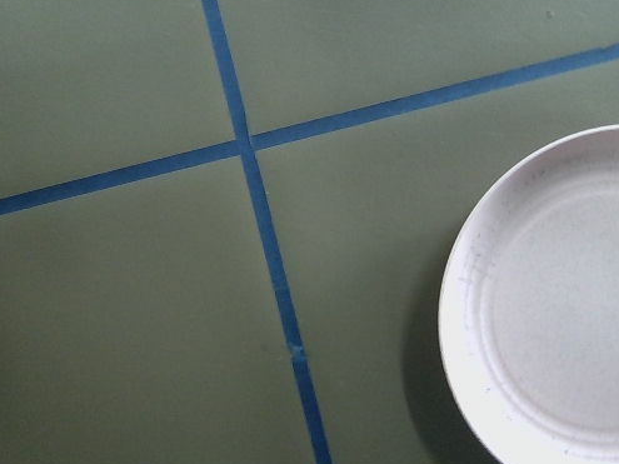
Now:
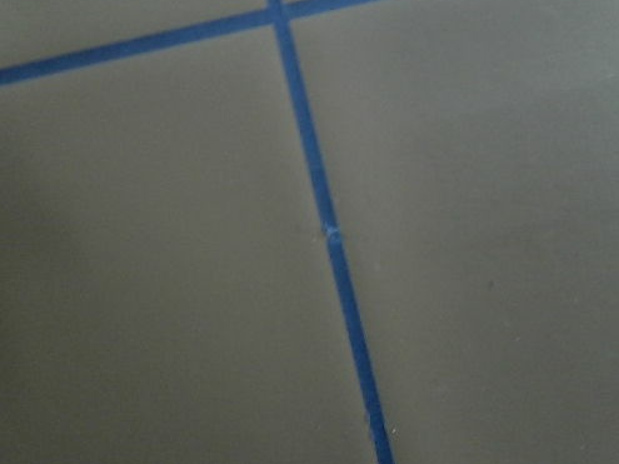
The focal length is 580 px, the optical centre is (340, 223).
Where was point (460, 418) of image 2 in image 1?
out of view
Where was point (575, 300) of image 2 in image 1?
out of view
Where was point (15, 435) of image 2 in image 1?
out of view
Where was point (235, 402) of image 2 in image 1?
out of view
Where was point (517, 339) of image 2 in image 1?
out of view
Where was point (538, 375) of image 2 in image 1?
out of view
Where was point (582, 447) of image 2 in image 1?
out of view
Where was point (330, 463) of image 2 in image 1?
out of view
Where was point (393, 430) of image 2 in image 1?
out of view
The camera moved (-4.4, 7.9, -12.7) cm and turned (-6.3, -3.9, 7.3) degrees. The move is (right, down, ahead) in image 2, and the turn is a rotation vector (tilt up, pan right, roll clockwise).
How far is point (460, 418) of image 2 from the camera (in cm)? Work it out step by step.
In image 1: out of view, so can't triangulate
Depth by eye ≈ 36.6 cm
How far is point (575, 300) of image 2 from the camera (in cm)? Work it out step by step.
In image 1: out of view, so can't triangulate
Depth by eye ≈ 36.2 cm
